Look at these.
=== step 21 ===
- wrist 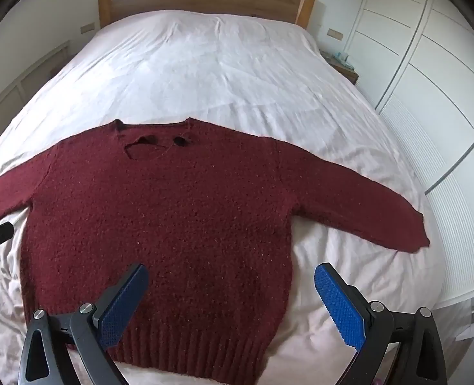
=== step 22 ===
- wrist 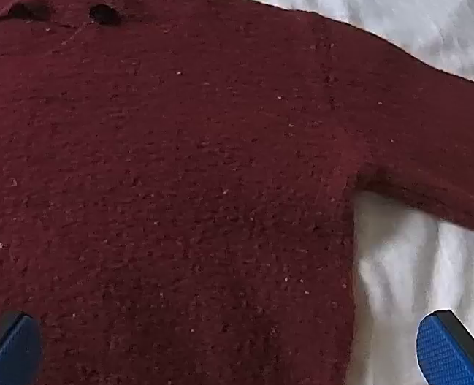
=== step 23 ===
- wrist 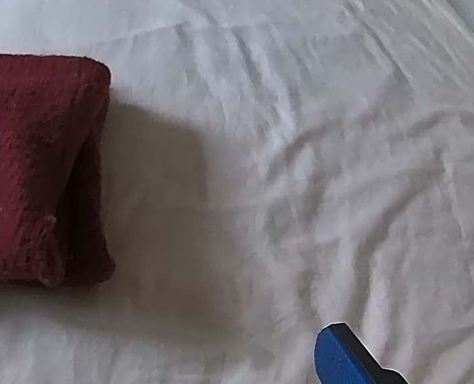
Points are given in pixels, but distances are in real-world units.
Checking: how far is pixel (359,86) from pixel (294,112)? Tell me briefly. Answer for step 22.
Somewhere around 6.2 centimeters.
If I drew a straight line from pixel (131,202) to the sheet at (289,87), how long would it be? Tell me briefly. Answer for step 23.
23.8 centimeters or so.
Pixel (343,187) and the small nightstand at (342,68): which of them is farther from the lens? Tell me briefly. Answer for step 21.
Looks like the small nightstand at (342,68).
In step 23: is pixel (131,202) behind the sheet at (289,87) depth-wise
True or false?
False.
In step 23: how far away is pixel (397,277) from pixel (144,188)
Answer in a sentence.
That's roughly 23.7 centimeters.
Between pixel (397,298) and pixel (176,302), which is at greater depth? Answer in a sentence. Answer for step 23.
Pixel (397,298) is more distant.
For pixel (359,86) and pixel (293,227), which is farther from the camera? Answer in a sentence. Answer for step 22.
The farther one is pixel (359,86).
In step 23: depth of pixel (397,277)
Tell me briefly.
Roughly 34.8 centimeters from the viewpoint.
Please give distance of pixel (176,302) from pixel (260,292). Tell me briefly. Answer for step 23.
Best guess: 6.2 centimeters.
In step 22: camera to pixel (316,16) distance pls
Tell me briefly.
Around 36.3 centimeters.
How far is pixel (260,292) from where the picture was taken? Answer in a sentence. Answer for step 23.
It's about 29.2 centimeters away.
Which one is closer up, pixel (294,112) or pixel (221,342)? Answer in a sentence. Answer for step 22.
Pixel (221,342) is closer to the camera.
